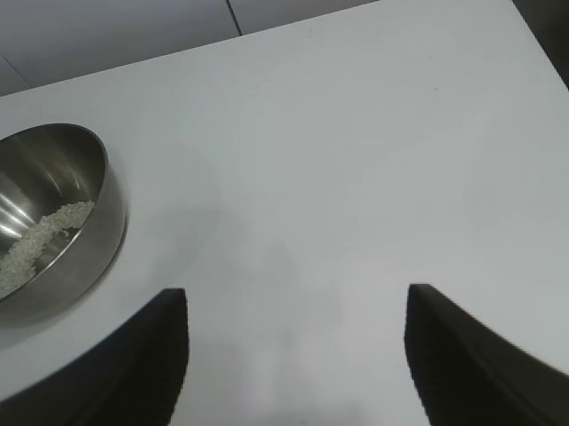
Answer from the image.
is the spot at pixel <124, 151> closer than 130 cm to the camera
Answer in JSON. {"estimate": true}
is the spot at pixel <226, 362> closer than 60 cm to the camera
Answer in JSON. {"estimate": true}
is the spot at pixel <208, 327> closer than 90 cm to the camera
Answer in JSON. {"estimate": true}
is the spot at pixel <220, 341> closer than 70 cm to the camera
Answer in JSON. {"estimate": true}
